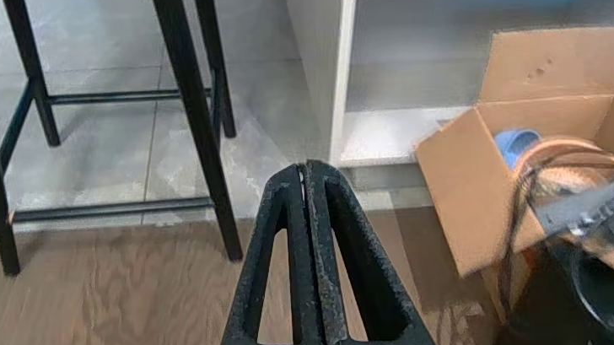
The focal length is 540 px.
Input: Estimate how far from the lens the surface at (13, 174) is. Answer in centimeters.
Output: 108.9 cm
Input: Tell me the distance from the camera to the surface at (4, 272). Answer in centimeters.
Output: 88.3 cm
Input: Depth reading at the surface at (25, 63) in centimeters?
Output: 100.9 cm
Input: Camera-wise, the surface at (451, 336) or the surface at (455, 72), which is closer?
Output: the surface at (451, 336)
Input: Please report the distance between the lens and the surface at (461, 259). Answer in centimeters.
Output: 76.4 cm
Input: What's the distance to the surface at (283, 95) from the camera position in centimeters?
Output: 133.9 cm
